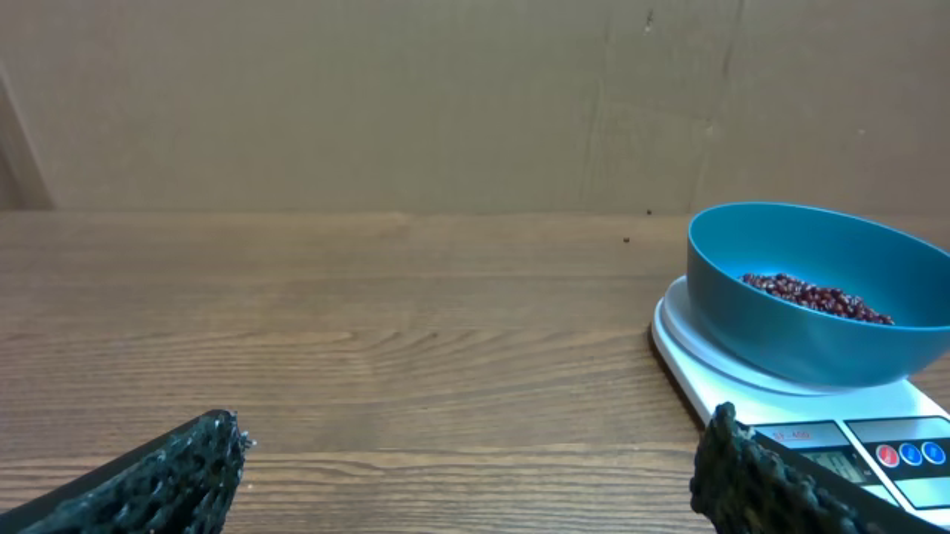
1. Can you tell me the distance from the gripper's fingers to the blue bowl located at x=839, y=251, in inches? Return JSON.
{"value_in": 15.8}
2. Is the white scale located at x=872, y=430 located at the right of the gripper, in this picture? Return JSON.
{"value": true}
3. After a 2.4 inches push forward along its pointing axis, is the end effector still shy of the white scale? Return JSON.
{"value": true}
